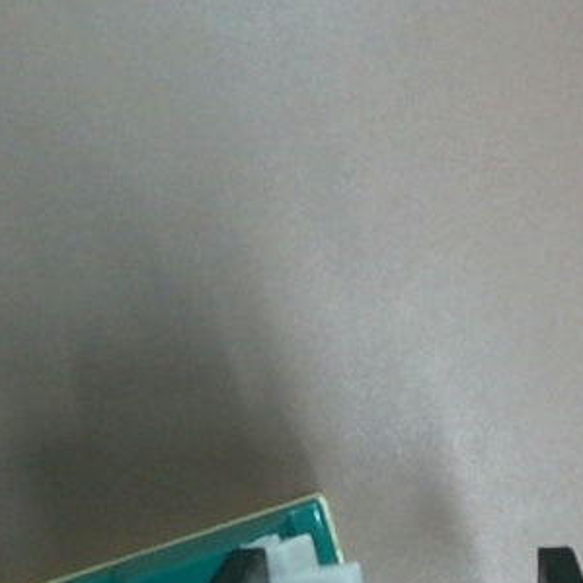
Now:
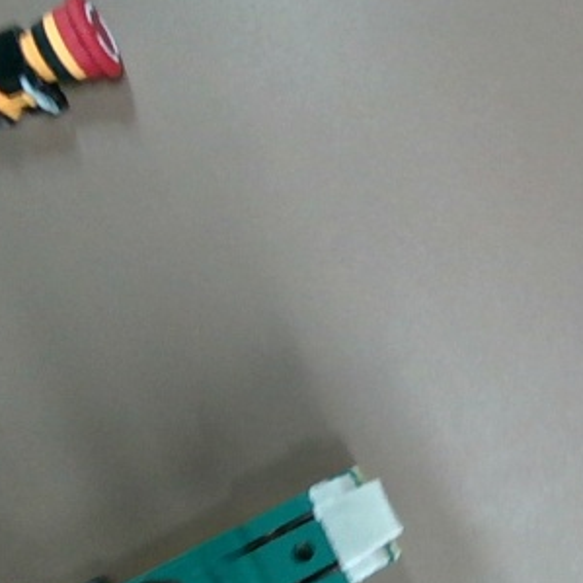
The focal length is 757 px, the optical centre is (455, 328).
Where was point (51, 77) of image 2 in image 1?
out of view
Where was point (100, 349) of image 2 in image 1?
out of view
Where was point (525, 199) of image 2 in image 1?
out of view
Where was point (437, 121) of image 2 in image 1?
[526, 6]
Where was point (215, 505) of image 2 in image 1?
[83, 522]
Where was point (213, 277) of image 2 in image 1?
[146, 159]
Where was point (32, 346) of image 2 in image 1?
out of view
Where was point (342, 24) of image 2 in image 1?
out of view
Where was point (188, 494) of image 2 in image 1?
[40, 496]
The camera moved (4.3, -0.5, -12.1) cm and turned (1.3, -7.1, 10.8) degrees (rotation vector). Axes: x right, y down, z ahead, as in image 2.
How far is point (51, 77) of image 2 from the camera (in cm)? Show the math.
Same point in image 1: out of view, so can't triangulate
Depth ≈ 34.4 cm
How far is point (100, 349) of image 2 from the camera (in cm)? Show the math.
Same point in image 1: out of view, so can't triangulate
Depth ≈ 34.2 cm
